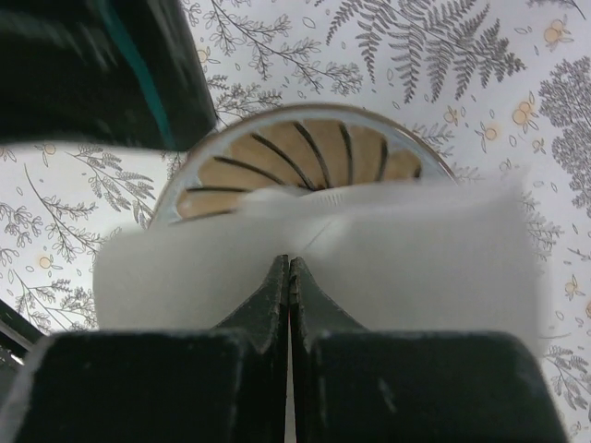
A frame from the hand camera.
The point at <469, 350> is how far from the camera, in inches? That's 1.3 inches.
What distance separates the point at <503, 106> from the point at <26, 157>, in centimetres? I'd say 36.3 centimetres.
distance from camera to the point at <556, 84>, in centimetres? The point at <556, 84> sits about 26.3 centimetres away.
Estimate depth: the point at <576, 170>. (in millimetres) The camera is 270 millimetres from the point at <576, 170>.
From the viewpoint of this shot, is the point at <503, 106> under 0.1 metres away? no
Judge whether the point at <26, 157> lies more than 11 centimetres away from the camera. yes
